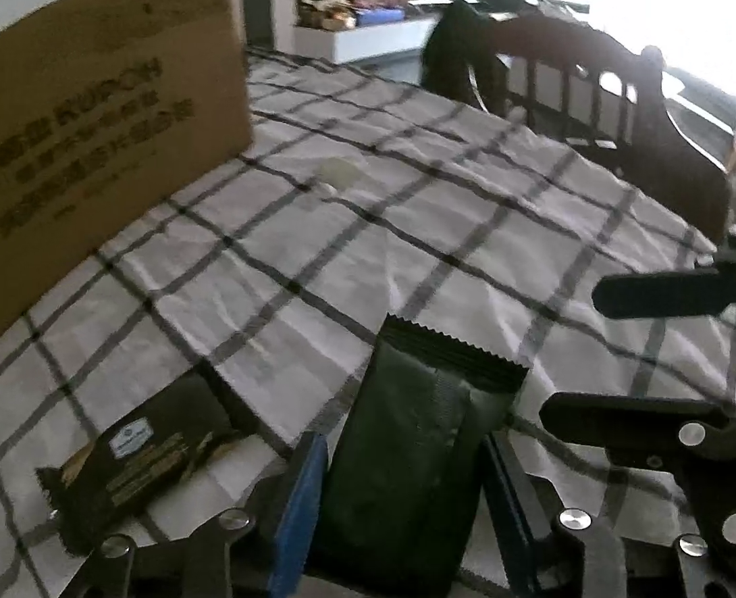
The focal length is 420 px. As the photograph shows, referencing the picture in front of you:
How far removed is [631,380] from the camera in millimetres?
153

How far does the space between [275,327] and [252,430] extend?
0.048 m

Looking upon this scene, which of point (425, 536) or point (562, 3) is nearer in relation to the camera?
point (425, 536)

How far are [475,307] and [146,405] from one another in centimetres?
14.4

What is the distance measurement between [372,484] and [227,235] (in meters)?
0.160

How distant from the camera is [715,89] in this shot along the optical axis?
90.66 inches

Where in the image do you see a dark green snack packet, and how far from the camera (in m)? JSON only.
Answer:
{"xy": [415, 452], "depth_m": 0.111}

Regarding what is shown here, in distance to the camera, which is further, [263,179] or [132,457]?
[263,179]

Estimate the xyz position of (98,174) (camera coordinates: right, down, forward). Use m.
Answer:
(-0.153, -0.073, 0.193)

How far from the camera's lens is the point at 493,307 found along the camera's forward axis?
181 mm

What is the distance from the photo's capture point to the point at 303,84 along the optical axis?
369mm

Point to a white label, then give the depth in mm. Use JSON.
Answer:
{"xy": [132, 437], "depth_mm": 131}

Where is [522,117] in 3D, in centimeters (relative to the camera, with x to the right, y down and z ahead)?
(21.6, -26.7, 53.0)

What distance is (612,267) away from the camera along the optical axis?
196 mm

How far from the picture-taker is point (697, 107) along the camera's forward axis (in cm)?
248.1

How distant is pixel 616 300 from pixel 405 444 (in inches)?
3.80

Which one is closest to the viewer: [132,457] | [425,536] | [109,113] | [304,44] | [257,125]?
[425,536]

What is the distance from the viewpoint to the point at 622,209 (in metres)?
0.234

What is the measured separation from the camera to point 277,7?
210.6 cm
